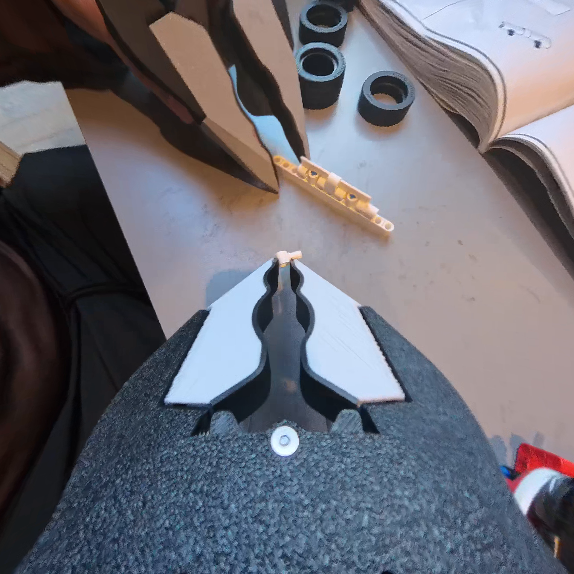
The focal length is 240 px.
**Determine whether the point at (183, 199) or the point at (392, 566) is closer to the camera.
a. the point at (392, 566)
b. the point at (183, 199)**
a

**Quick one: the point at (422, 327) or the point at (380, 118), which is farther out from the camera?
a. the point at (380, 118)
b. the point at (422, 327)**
a

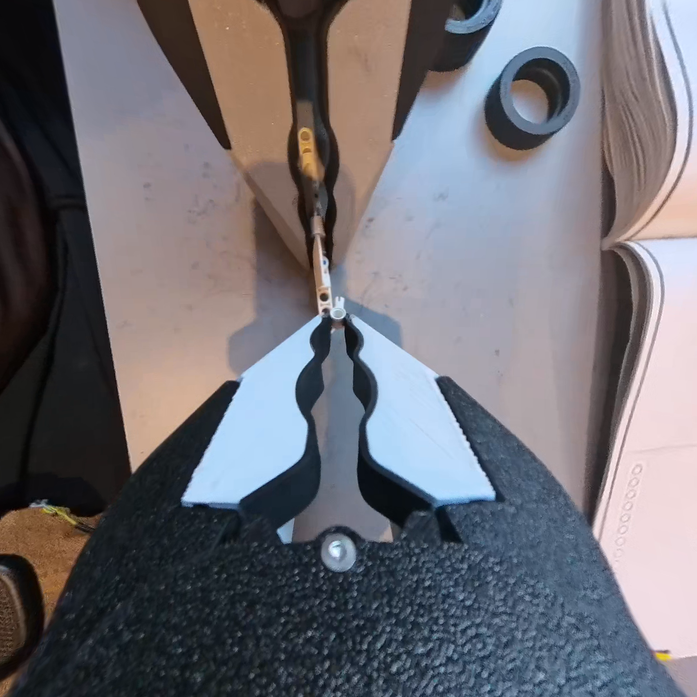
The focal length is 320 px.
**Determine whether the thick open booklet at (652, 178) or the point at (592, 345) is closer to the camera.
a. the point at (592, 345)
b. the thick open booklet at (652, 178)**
b

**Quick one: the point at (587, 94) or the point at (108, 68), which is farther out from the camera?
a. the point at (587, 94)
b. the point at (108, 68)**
a

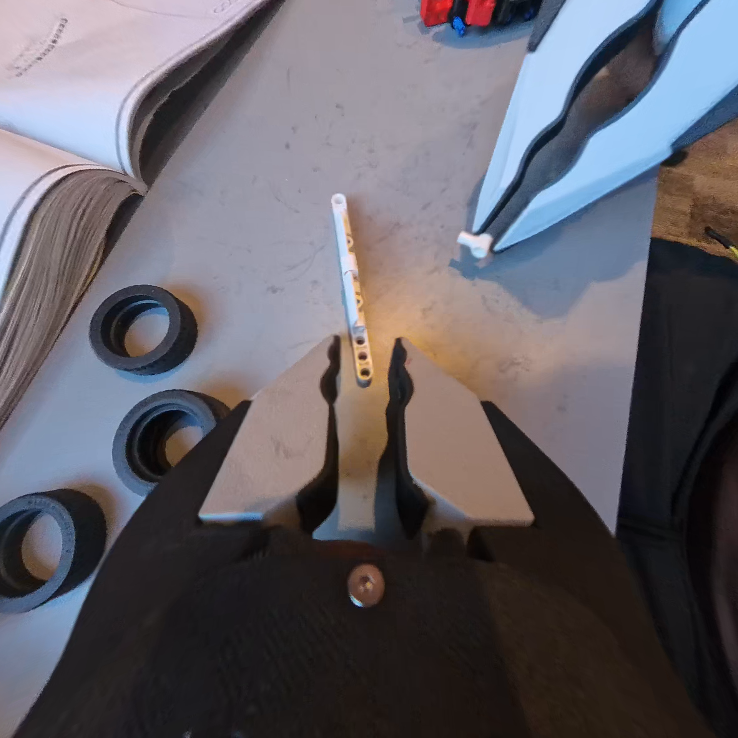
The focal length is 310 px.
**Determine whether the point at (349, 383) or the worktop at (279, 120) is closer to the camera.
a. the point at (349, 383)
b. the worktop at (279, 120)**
a

